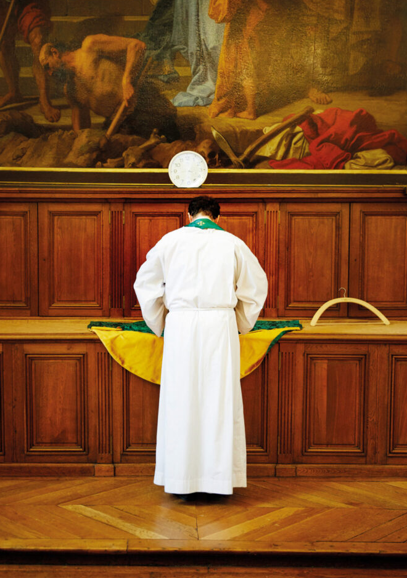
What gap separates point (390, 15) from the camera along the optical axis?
4563 millimetres

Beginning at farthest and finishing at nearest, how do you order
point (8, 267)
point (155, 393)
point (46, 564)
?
point (8, 267) → point (155, 393) → point (46, 564)

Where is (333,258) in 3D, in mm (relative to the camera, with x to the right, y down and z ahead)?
(1088, -252, 4731)

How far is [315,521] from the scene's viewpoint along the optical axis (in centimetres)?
330

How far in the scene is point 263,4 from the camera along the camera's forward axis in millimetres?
4617

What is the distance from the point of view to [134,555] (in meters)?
2.96

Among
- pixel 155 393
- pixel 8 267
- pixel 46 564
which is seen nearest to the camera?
pixel 46 564

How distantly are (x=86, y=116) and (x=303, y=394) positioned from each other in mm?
2848

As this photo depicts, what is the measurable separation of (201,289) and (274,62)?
231cm

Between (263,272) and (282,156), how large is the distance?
1.55 m

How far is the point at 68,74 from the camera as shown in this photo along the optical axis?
4660mm

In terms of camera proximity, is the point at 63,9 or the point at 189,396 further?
the point at 63,9

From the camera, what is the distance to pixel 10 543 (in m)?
2.99

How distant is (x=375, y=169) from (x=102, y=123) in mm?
2316

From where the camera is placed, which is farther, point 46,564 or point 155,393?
point 155,393

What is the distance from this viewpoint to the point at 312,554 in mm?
2945

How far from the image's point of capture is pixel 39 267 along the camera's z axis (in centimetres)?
471

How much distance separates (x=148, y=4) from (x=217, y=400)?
129 inches

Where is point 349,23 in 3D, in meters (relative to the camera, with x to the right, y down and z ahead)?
(1.18, -2.15, 4.60)

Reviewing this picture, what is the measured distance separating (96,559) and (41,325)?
1.88 metres

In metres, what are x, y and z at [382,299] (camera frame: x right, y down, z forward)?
(1.49, 0.09, 4.74)

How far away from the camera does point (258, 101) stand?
4.72 meters

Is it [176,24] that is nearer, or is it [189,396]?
[189,396]
